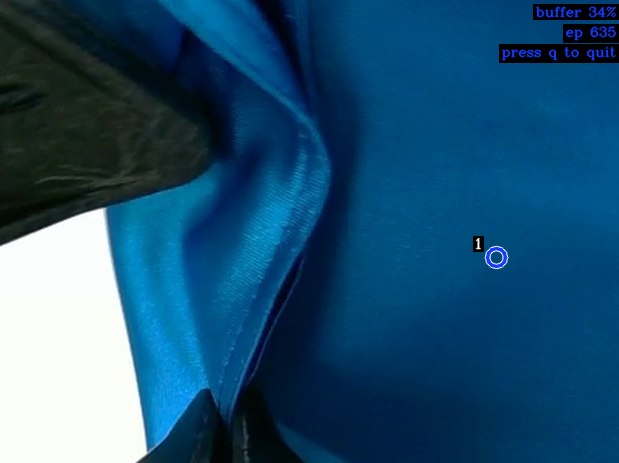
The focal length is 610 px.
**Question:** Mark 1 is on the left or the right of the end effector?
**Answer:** right

